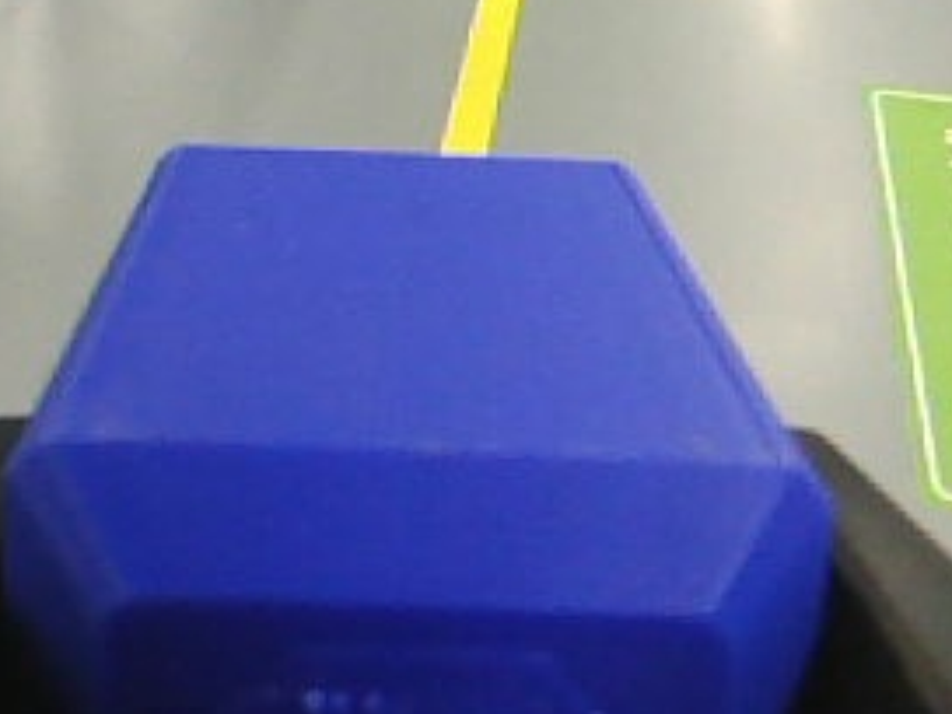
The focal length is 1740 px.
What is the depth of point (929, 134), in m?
2.128
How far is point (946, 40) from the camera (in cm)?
234.7
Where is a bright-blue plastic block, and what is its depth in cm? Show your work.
Position in the image: (407, 481)
Edge pixels: (8, 594), (827, 510)
Apparent size = √((827 - 8)² + (594 - 510)²) = 823 px
True size ≈ 4.5 cm
Depth = focal length · true size / apparent size = 1740 · 4.5 / 823 = 9.5 cm
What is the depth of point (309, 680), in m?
0.089
